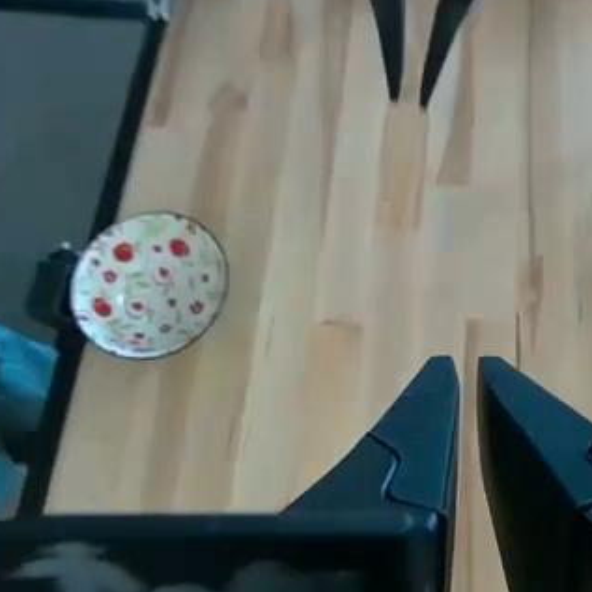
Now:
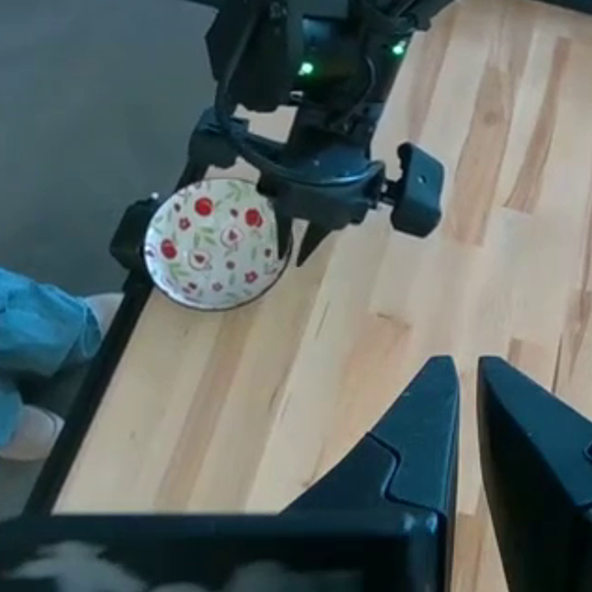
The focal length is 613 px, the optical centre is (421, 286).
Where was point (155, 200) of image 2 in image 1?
[68, 252]
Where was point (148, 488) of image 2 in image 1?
hidden
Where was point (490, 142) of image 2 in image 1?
[411, 119]
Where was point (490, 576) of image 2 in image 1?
[485, 567]
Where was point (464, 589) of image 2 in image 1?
[460, 586]
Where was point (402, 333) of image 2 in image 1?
[353, 337]
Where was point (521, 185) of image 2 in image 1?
[451, 158]
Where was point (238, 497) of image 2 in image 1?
hidden
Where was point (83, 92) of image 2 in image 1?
[6, 134]
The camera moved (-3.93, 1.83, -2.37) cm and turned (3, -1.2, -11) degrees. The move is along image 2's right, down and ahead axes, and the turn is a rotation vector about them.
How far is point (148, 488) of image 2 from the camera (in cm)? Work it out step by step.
In image 1: hidden, so can't triangulate
Depth ≈ 47.5 cm
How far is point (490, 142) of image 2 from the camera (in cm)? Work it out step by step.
In image 1: (411, 119)
Lens distortion: small
Corrected for the turn = (411, 119) rotated by (-3, 1.2, 11) degrees = (452, 155)
Parallax in x = 452 - 490 = -38 px
Pixels from centre = 452 - 421 = 31 px
Depth = (focal length · move right - pixels from centre · move ahead) / parallax = (613 · (-3.93) - 31 · (-2.37)) / (-38) = (-2409.09 - (-73.47)) / (-38) = -2335.62 / (-38) = 61.5 cm
